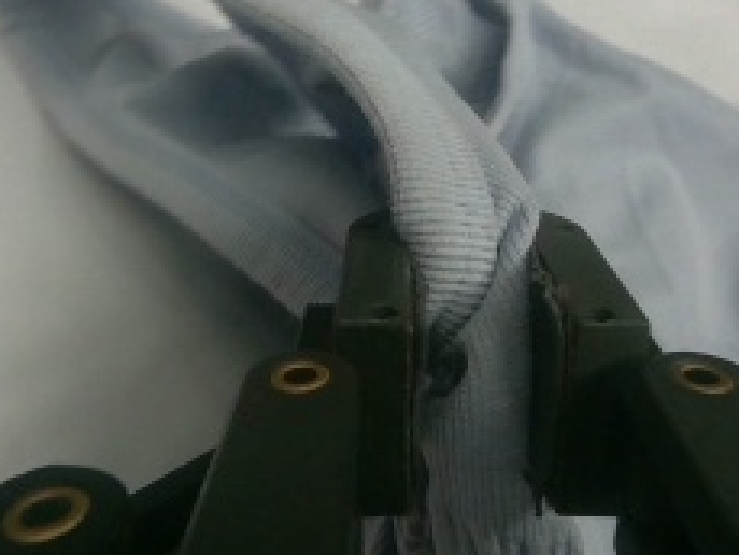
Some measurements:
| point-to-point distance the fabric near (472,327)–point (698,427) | 3.6cm. |
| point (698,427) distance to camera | 6.3cm. |
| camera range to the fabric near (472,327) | 9.5cm. |
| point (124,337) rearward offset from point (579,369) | 10.1cm. |
